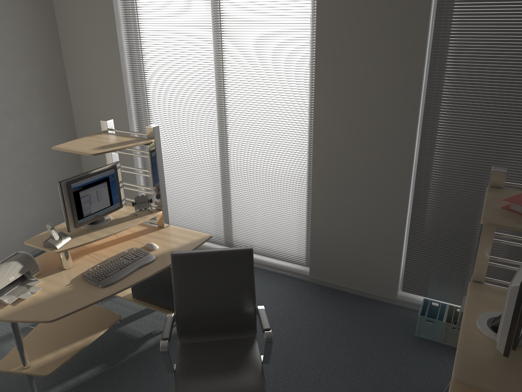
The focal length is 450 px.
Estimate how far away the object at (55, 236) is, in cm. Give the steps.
Opposite edges: (46, 224), (69, 240)
Physical size ≈ 18.9 cm
Apparent size = √((69 - 46)² + (240 - 224)²) = 28 px
Distance from the camera = focal length × physical size / apparent size = 450 × 18.9 / 28 = 303.8 cm
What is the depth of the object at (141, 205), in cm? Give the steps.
Opposite edges: (131, 202), (152, 202)
Physical size ≈ 16.5 cm
Apparent size = 152 - 131 = 21 px
Distance from the camera = focal length × physical size / apparent size = 450 × 16.5 / 21 = 353.6 cm
